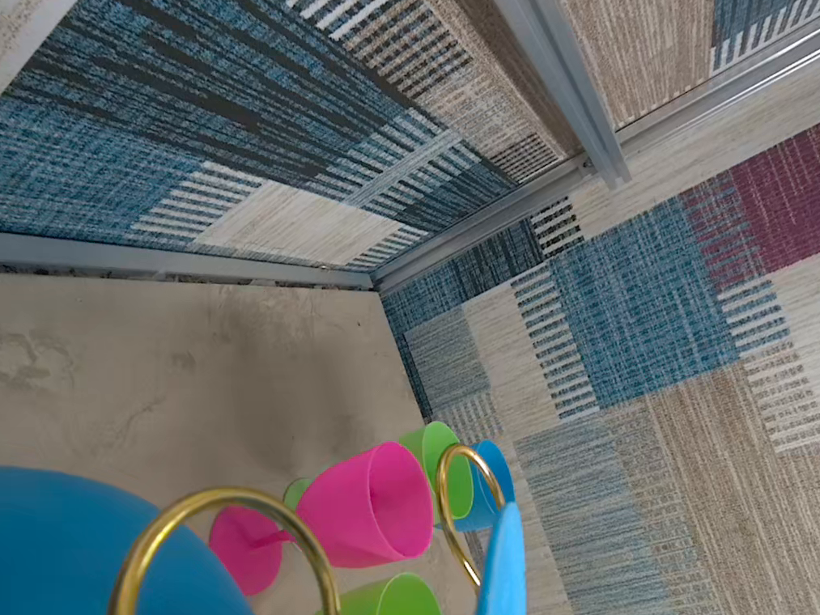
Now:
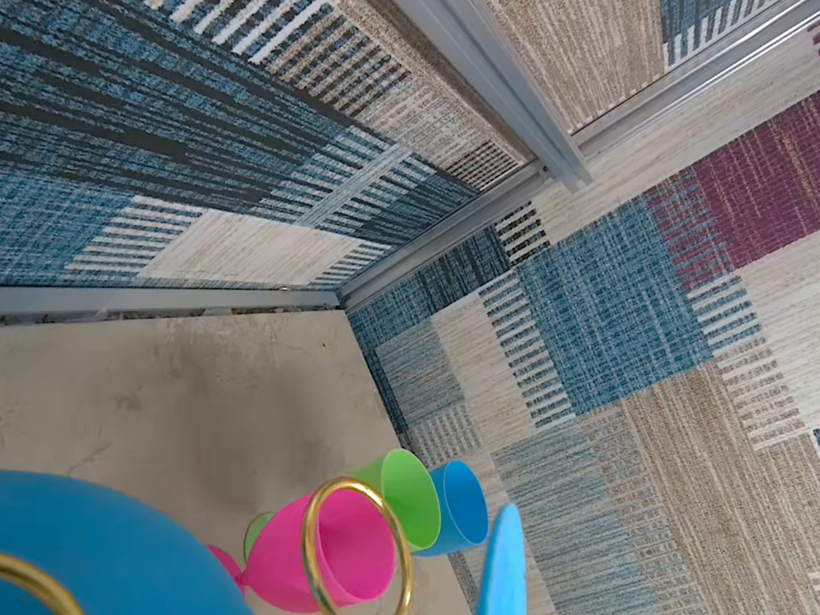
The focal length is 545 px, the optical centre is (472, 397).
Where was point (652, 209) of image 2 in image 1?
[688, 210]
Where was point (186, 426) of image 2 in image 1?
[234, 387]
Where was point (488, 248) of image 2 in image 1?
[522, 240]
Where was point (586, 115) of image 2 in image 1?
[629, 114]
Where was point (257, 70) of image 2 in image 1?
[334, 46]
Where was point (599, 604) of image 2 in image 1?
[612, 596]
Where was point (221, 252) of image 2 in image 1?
[272, 224]
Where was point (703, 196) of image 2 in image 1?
[738, 200]
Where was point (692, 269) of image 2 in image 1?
[724, 271]
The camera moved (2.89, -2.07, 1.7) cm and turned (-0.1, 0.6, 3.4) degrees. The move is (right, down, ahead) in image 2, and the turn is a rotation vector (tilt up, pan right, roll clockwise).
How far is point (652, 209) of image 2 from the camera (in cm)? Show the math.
Match in image 1: (688, 210)
Lens distortion: small, but non-square pixels can throw off triangulation
Depth ≈ 68.6 cm
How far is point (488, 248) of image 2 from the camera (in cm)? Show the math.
Match in image 1: (522, 240)
Lens distortion: small, but non-square pixels can throw off triangulation
Depth ≈ 77.4 cm
